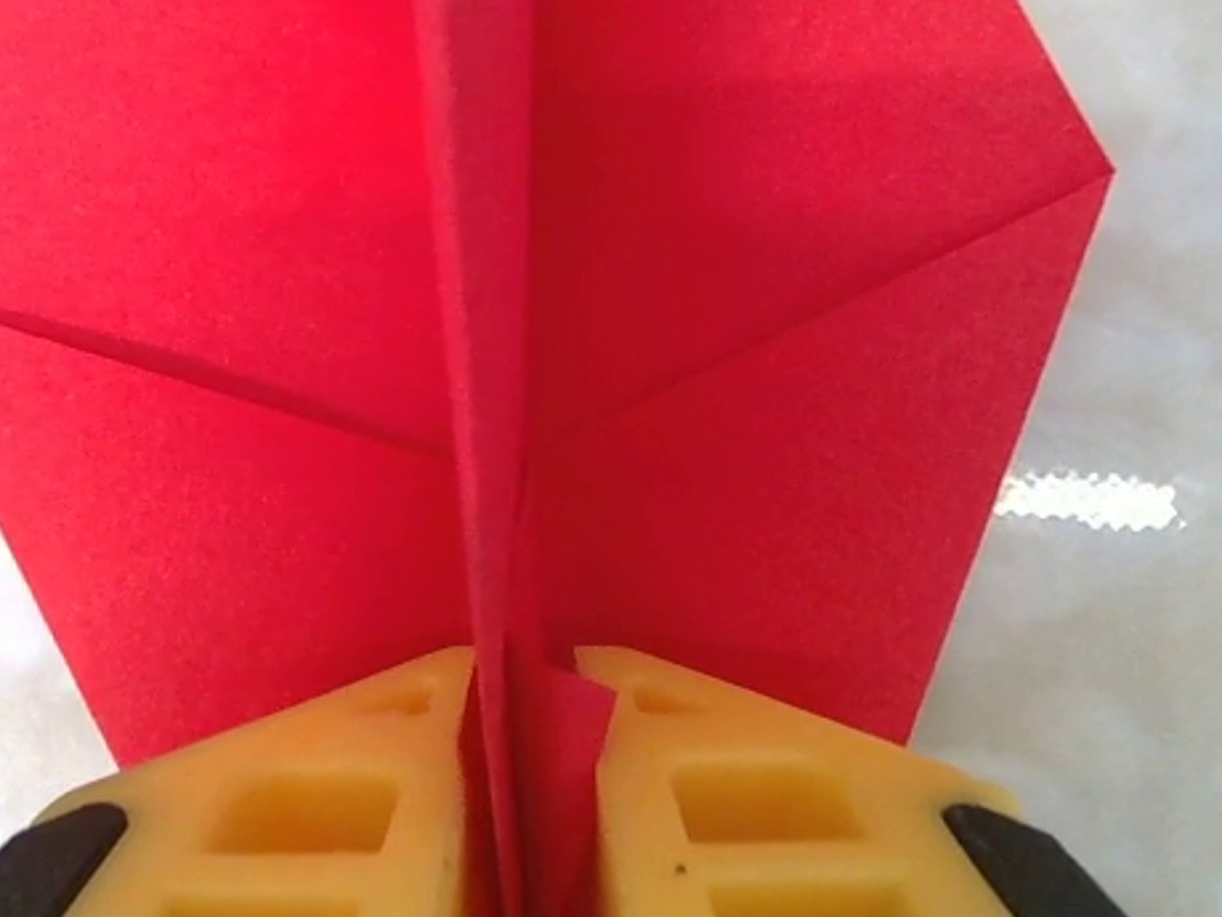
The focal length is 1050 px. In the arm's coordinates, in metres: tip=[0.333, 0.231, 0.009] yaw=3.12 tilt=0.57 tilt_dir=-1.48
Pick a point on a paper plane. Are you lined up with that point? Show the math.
Paper plane: at (771, 190)
Going straight down, the gripper lands at: (539, 698)
Error right in the picture ≈ 0.022 m
Error up in the picture ≈ 0.045 m
Picture right, in the arm's axes = (cos(yaw), sin(yaw)) = (cos(3.12), sin(3.12)) = (-1.000, 0.022)
Picture up, in the arm's axes = (-sin(yaw), cos(yaw)) = (-0.022, -1.000)
Move = error right · picture right + error up · picture up = 0.022 · (-1.000, 0.022) + 0.045 · (-0.022, -1.000) = (-0.023, -0.045) m
Goal = tip + move = (0.333, 0.231) + (-0.023, -0.045) = (0.310, 0.186) m
Length of the move = √((-0.023)² + (-0.045)²) = 0.051 m
Lined up (within 0.02 m)? 0.051 ≥ 0.02, so no
